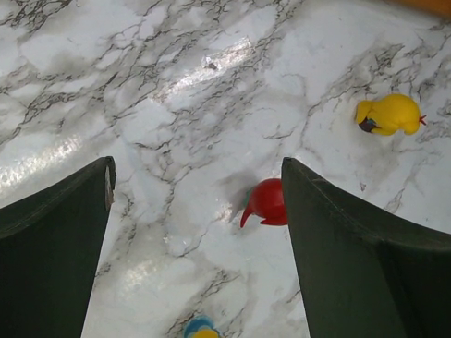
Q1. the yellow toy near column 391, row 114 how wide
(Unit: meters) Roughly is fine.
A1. 0.03 m

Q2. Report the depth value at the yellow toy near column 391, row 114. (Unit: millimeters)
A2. 307 mm

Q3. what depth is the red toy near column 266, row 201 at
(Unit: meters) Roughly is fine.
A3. 0.27 m

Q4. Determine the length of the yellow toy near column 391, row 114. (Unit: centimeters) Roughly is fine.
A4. 5 cm

